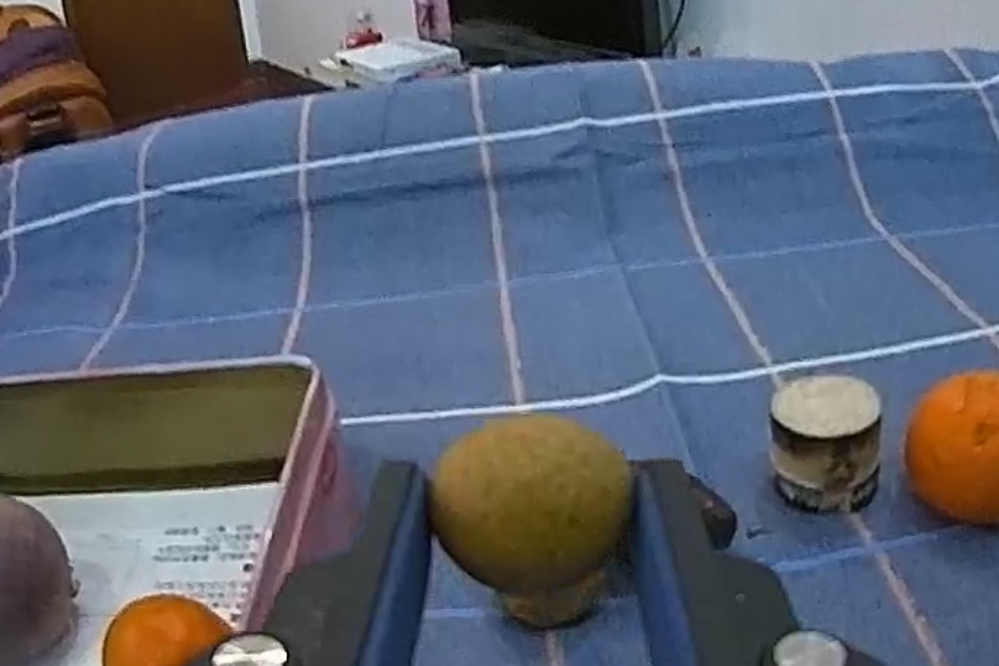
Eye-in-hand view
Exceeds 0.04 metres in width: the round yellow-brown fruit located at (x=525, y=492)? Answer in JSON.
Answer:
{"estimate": false}
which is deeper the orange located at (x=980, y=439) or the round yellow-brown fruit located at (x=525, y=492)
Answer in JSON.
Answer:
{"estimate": "orange"}
